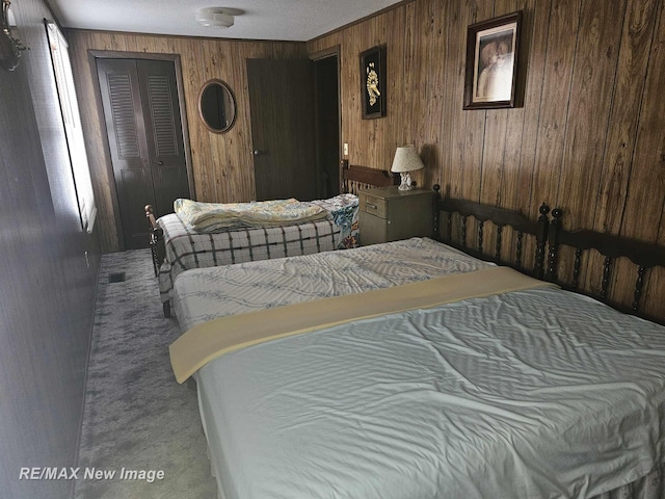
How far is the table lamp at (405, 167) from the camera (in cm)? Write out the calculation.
Endpoints: (407, 144), (407, 191)
Real size ≈ 35.5 cm
Apparent size = 191 − 144 = 47 px
Focal length ≈ 430 px
Depth = focal length × real size ÷ apparent size = 430 × 35.5 ÷ 47 = 324.8 cm
